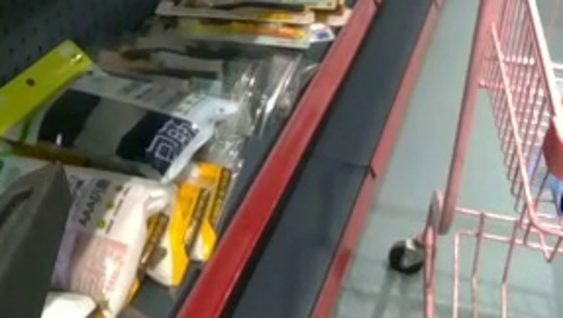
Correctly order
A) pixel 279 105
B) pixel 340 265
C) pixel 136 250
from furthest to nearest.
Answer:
pixel 340 265, pixel 279 105, pixel 136 250

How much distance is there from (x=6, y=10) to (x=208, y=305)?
412 millimetres

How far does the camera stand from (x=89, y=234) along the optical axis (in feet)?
1.852

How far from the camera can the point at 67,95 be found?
67.6cm

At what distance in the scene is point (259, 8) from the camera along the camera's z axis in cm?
99.7

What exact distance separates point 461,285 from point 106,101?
849mm

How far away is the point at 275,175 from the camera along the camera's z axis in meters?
0.744

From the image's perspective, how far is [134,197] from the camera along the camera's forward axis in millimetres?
579

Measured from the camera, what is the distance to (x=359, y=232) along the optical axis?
1.259 metres

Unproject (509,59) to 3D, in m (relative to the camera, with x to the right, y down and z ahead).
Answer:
(0.232, -0.099, 0.676)

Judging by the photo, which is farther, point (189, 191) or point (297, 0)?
point (297, 0)

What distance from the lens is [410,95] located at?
1585 mm

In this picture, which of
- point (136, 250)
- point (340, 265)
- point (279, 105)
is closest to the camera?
point (136, 250)

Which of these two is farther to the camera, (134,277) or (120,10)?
(120,10)

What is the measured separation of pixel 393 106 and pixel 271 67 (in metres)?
0.698

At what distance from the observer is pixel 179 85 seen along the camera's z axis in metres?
0.783

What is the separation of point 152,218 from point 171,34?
42.3cm

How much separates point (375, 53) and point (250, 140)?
93.7 centimetres

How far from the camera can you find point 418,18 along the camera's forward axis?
5.877 ft

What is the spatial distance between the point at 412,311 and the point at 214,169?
0.689 meters

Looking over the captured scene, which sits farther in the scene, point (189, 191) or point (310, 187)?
point (310, 187)

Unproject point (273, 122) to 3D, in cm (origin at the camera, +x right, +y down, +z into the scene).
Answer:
(-1.0, -4.2, 79.8)

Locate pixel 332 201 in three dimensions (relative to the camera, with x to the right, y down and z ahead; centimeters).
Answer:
(9.7, 8.3, 124.4)
